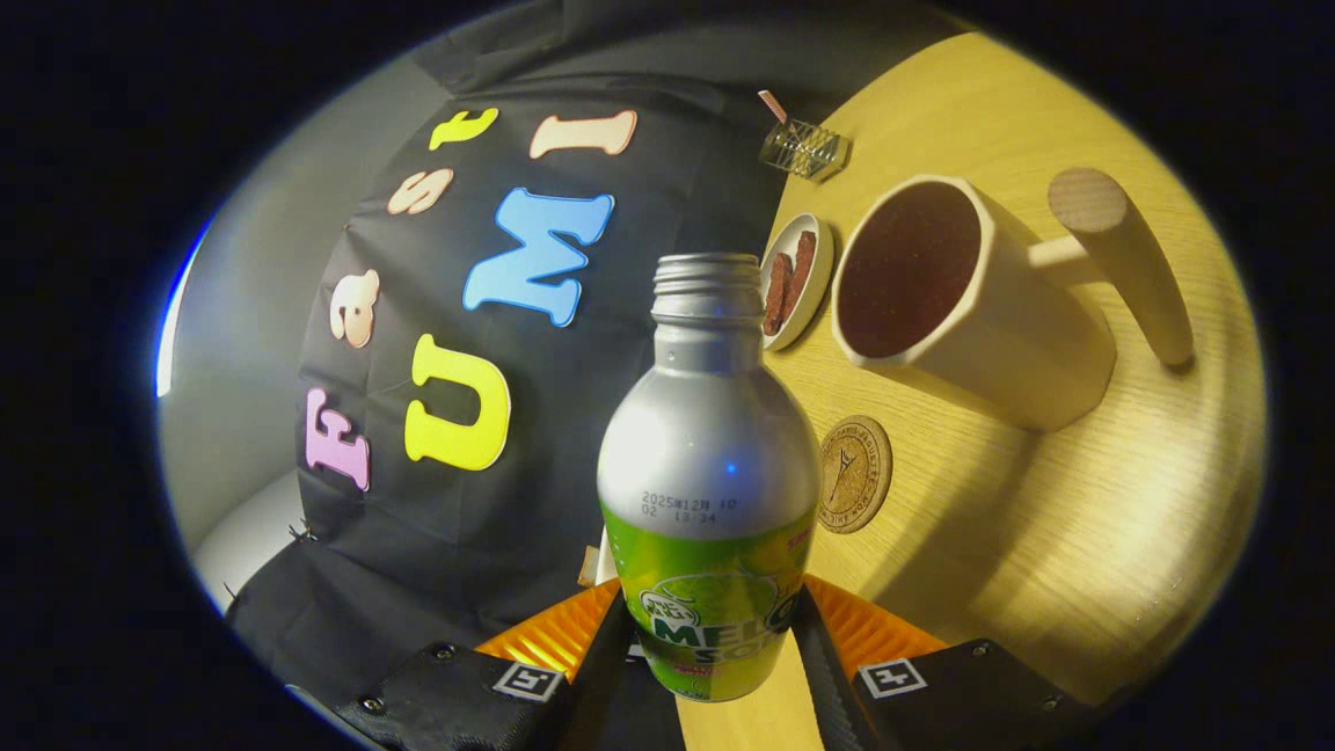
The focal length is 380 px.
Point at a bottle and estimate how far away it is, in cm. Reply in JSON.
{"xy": [708, 463], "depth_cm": 8.5}
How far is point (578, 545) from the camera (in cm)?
76.1
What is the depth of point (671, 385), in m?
0.091
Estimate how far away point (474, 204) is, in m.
0.588
